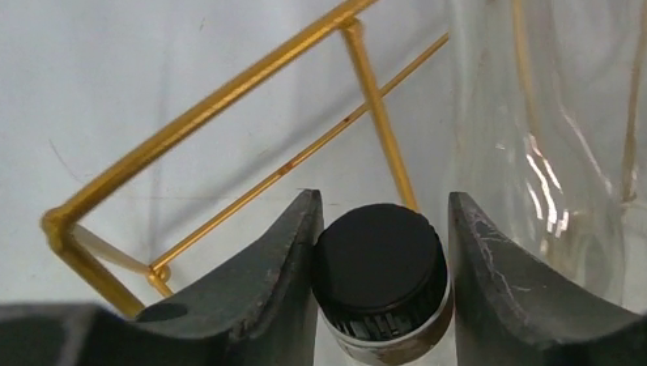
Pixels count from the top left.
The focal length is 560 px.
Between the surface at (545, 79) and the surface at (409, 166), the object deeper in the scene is the surface at (409, 166).
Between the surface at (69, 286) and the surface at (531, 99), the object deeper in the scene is the surface at (69, 286).
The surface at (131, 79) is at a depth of 341 mm.
